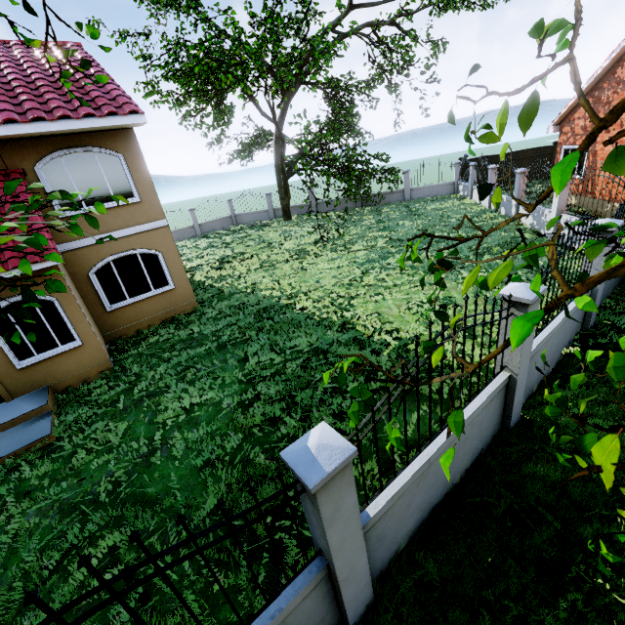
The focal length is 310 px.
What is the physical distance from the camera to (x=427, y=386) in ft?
20.0

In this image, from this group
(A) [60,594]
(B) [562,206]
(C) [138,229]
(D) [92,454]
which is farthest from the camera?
(B) [562,206]

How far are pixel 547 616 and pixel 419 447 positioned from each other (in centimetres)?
208

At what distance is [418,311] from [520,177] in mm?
10198

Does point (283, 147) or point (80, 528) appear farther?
point (283, 147)

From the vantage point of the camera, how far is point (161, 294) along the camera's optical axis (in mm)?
11078

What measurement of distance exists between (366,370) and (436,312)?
5.28m

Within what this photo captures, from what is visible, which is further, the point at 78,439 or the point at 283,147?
the point at 283,147

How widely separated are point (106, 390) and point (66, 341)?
5.51ft

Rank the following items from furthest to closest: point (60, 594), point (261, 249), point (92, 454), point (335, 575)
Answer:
1. point (261, 249)
2. point (92, 454)
3. point (60, 594)
4. point (335, 575)

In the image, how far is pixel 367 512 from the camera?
3320mm

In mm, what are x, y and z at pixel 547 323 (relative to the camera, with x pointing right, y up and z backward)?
(4137, -198, -5504)

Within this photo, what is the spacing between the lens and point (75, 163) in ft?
28.9

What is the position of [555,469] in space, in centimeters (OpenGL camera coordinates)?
(352, -228, -454)

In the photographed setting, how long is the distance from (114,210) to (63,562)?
8.89 meters

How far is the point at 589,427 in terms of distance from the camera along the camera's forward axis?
4957mm

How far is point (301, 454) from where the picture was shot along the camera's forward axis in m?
2.48

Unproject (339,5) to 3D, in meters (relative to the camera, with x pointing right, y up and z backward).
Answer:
(0.87, 9.95, -10.12)

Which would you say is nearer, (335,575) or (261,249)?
(335,575)

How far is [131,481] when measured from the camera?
5527mm

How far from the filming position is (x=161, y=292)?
436 inches

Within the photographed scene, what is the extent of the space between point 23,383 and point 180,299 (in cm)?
495

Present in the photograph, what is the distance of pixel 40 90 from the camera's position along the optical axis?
28.2 feet
